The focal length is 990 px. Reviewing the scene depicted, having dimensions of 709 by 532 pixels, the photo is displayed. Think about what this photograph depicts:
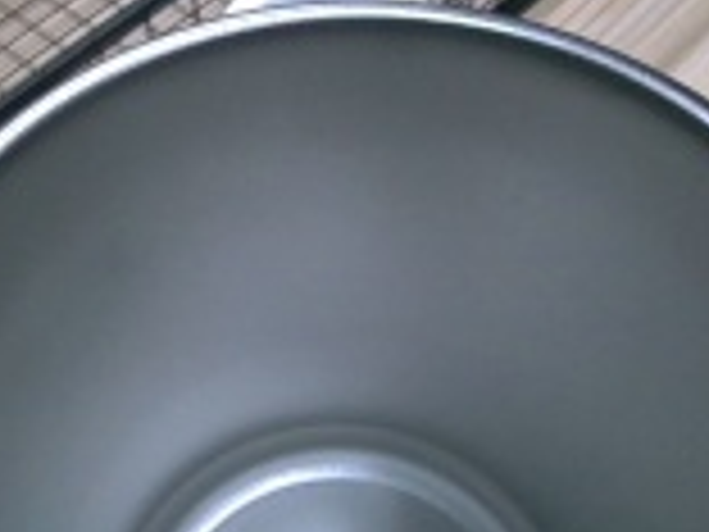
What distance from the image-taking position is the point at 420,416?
114 millimetres

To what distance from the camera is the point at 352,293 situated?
0.106 meters

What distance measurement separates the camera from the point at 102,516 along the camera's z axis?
10.2 centimetres

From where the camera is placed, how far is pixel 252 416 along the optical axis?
11.2 centimetres

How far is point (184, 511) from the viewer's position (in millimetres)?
110

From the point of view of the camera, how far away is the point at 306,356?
0.359 ft

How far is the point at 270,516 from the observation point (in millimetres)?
114
